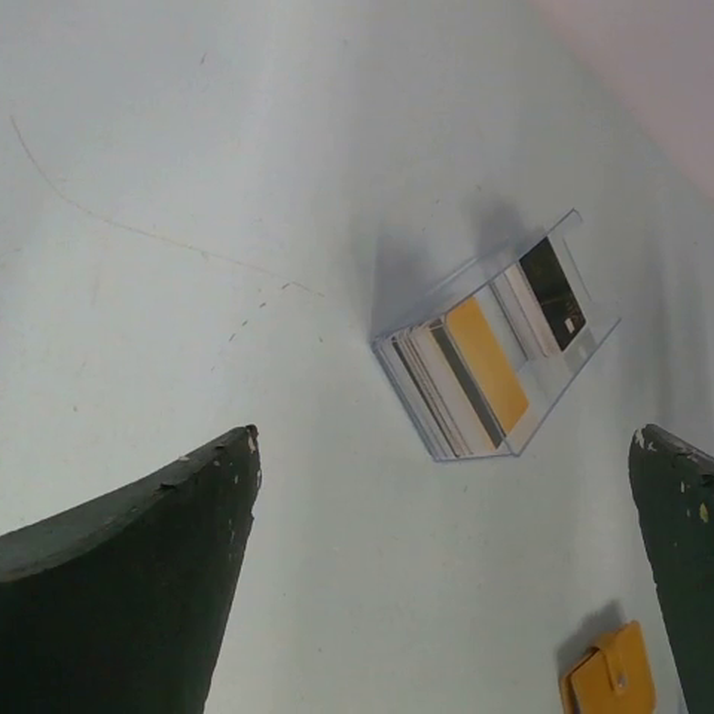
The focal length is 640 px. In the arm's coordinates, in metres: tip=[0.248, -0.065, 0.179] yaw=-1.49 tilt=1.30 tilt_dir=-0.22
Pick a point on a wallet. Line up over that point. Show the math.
Wallet: pixel (607, 683)
Where the gripper would land: (138, 490)
Offset right in the picture ≈ 0.348 m
Offset up in the picture ≈ -0.118 m
Picture right, in the arm's axes = (cos(yaw), sin(yaw)) = (cos(-1.49), sin(-1.49)) = (0.081, -0.997)
Picture up, in the arm's axes = (-sin(yaw), cos(yaw)) = (0.997, 0.081)
Move = offset right × picture right + offset up × picture up = 0.348 × (0.081, -0.997) + (-0.118) × (0.997, 0.081) = (-0.089, -0.357) m
Goal = tip + move = (0.248, -0.065) + (-0.089, -0.357) = (0.159, -0.422) m
Distance to move = √((-0.089)² + (-0.357)²) = 0.368 m
Lined up to begin with (within 0.02 m)? 0.368 ≥ 0.02, so no
